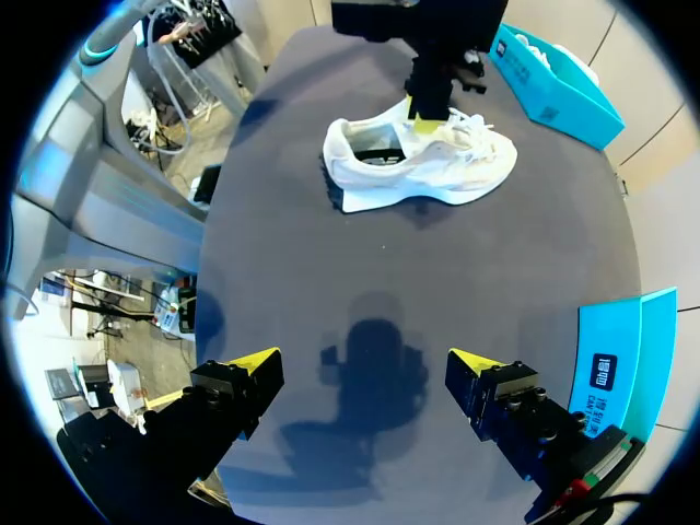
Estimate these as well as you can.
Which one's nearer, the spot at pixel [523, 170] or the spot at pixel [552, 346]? The spot at pixel [552, 346].
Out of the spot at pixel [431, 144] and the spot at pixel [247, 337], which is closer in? The spot at pixel [431, 144].
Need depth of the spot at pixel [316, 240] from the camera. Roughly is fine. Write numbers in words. Twelve inches.
